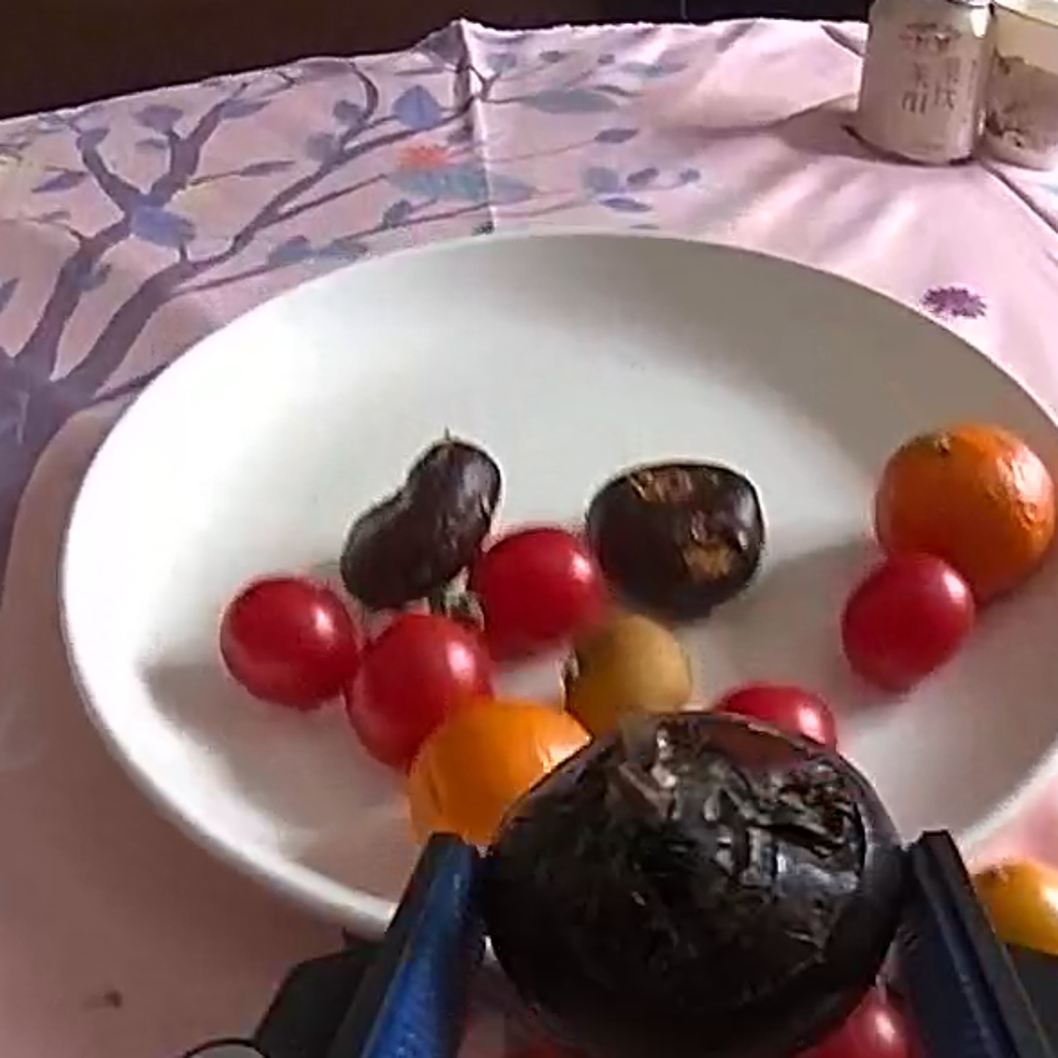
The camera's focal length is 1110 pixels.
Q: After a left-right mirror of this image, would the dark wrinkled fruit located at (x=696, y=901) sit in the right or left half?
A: left
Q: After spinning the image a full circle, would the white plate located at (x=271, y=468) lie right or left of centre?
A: left
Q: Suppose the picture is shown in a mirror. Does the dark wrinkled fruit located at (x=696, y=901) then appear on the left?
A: yes
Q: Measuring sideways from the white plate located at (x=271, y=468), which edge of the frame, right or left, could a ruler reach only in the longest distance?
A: right
